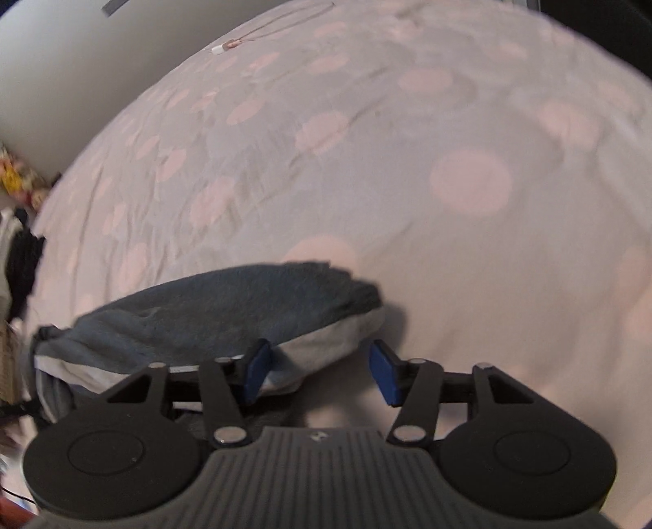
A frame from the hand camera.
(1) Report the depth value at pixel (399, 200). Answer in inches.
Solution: ~9.3 in.
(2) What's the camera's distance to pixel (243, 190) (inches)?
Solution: ~12.6 in.
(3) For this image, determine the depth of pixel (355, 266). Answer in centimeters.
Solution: ~22.7 cm.
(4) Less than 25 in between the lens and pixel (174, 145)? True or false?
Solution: True.
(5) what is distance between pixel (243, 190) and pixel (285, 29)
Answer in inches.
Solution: ~22.8 in.
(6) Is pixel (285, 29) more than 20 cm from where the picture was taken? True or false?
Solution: True.
